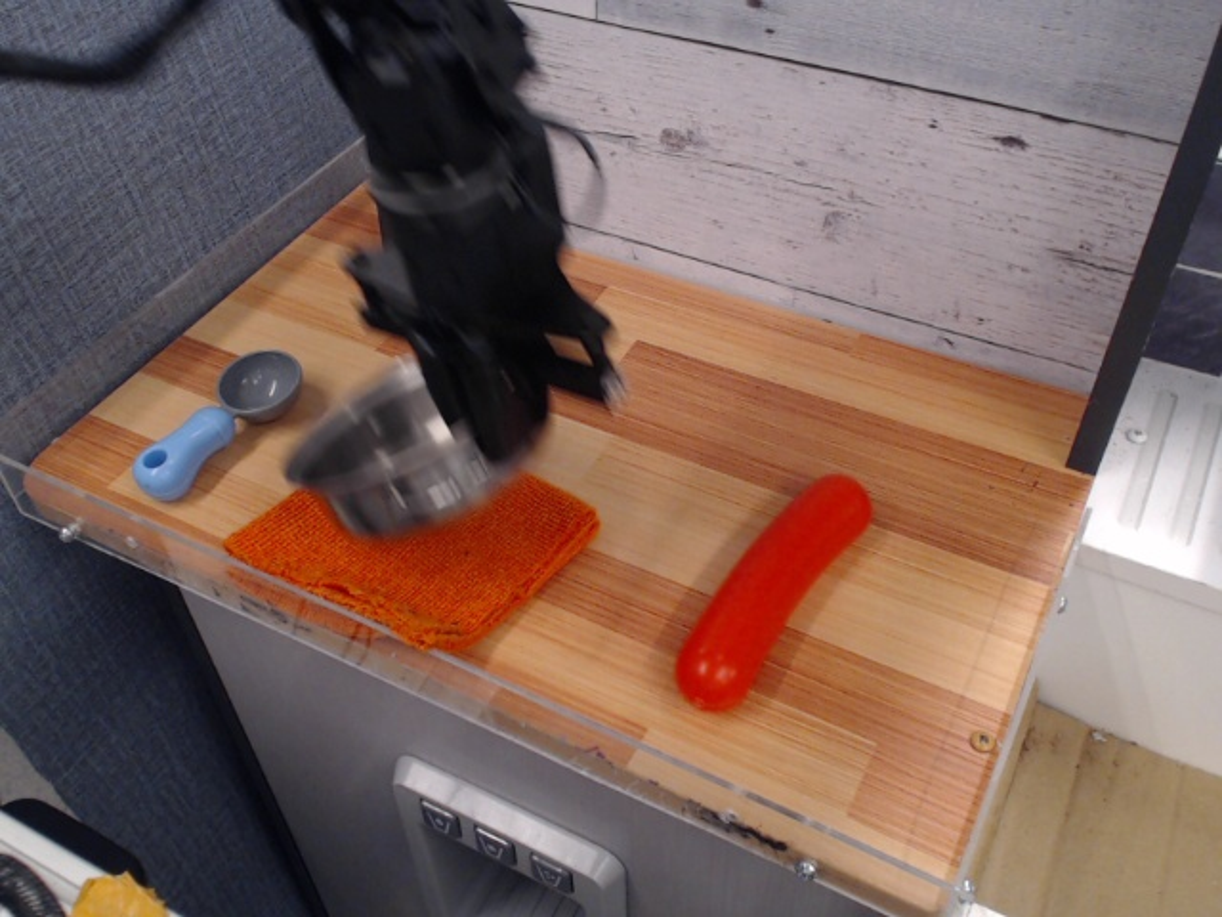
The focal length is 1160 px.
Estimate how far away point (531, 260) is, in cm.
35.8
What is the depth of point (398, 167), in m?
0.32
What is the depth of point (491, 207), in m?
0.33
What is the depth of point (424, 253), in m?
0.34
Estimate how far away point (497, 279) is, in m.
0.35
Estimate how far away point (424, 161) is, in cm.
31.3
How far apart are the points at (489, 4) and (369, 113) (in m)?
0.04
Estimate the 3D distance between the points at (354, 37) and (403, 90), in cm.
3.0
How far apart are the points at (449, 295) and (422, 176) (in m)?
0.04
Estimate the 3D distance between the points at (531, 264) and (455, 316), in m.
0.03
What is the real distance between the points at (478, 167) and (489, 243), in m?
0.03
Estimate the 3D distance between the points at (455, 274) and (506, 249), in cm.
1.9
